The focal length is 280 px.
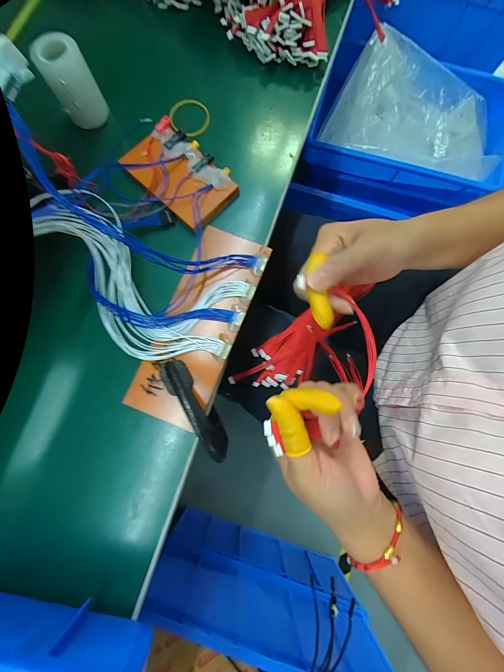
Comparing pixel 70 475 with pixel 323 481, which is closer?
pixel 323 481

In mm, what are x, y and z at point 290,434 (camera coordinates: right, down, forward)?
(30, 76, 220)

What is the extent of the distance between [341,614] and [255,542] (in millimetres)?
296

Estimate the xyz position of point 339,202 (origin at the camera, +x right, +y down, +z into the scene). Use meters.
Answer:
(0.200, -0.306, 0.648)

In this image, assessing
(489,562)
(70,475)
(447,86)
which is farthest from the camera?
(447,86)

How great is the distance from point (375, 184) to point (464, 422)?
0.63m

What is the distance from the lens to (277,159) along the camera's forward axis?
483 millimetres

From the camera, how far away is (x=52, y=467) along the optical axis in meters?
0.39

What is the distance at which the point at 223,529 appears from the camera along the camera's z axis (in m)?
0.85

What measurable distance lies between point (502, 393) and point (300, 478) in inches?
6.33

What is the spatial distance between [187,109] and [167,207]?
14.1 cm

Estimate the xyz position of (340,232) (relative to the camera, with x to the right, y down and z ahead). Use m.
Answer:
(0.081, -0.095, 0.261)

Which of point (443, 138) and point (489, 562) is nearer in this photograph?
point (489, 562)

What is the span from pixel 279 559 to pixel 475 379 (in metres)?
0.79

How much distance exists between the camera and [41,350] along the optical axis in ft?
1.43

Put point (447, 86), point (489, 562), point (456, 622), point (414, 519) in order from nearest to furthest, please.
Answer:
point (489, 562) → point (456, 622) → point (414, 519) → point (447, 86)

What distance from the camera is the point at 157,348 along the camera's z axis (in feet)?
0.90

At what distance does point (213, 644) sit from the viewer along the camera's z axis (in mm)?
477

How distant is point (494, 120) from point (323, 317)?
2.639 ft

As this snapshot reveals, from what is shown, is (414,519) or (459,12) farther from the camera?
(459,12)

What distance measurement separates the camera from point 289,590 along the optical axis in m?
0.66

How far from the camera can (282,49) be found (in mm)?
337

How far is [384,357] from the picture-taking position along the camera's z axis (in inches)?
15.11
